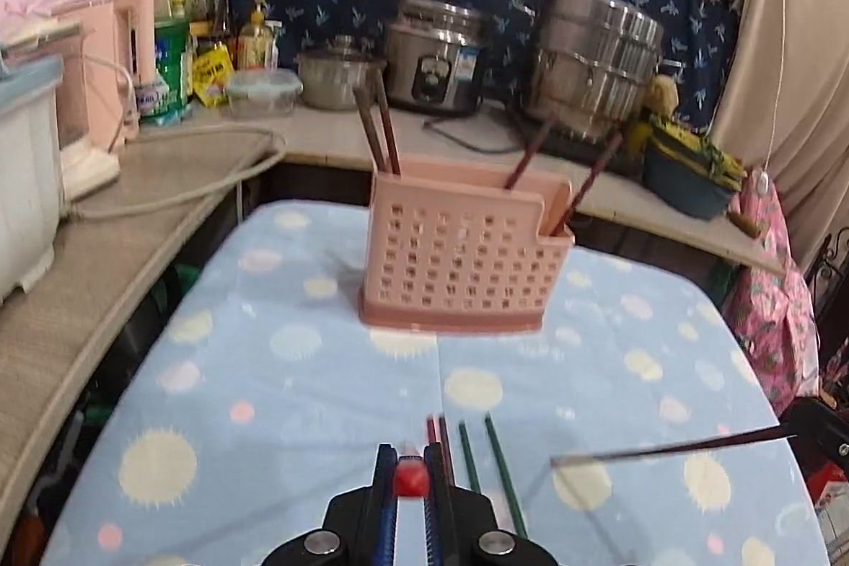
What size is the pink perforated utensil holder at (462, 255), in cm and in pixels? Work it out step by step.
Real size ≈ 16.1 cm
Edge pixels: (460, 332), (478, 164)
Apparent size = √((478 − 460)² + (332 − 164)²) = 169 px
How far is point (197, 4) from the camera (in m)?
0.801
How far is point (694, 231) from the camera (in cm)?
71.4
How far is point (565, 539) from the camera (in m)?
0.281
